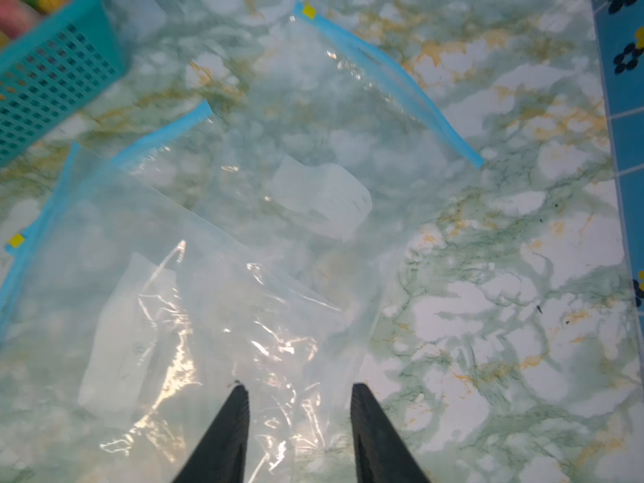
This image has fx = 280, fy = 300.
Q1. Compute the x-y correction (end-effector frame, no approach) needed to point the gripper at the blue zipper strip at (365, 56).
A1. 0.082 meters right and 0.125 meters up.

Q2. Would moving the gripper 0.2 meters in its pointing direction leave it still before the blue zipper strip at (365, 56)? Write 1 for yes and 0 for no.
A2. 1

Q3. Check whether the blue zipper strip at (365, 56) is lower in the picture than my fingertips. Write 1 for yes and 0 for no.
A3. 0.

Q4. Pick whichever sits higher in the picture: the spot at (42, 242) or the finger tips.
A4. The spot at (42, 242).

